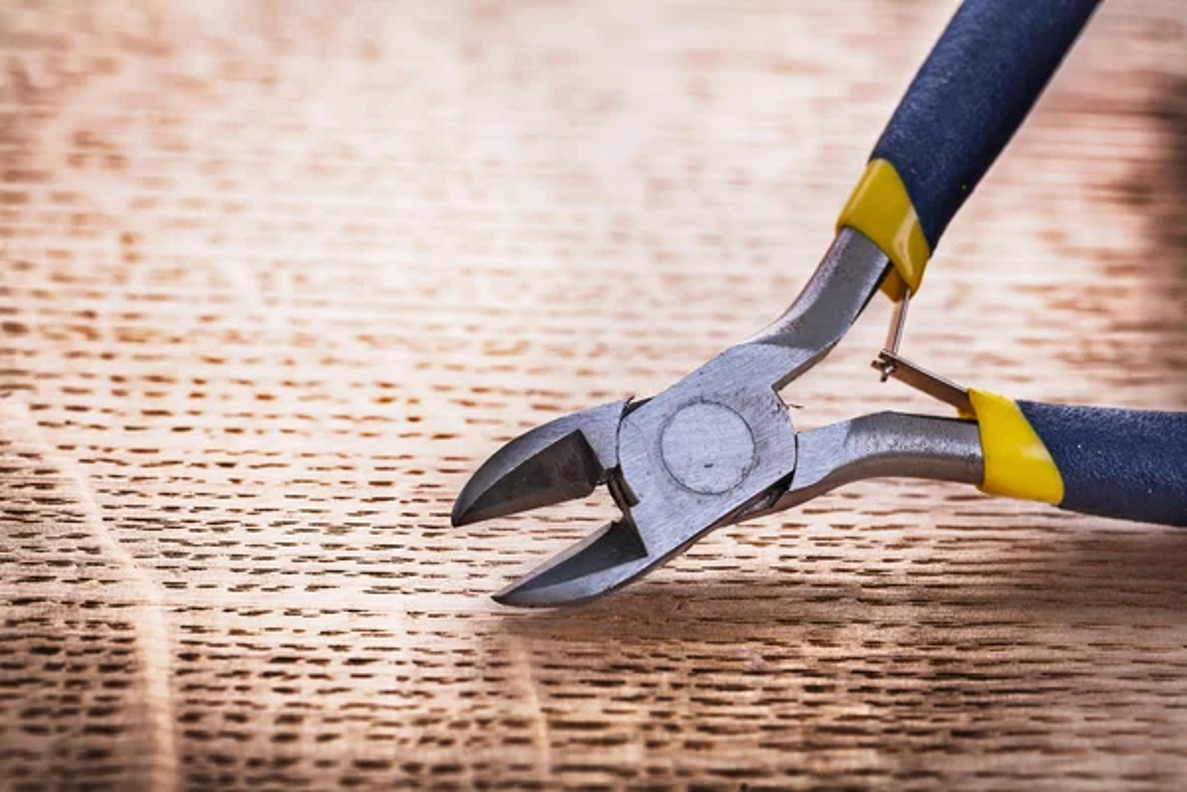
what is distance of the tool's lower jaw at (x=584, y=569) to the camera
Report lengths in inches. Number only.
8.0
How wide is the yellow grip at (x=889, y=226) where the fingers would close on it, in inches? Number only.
0.3
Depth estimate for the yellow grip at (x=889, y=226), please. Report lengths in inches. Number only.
8.6
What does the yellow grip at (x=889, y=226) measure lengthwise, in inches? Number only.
0.6
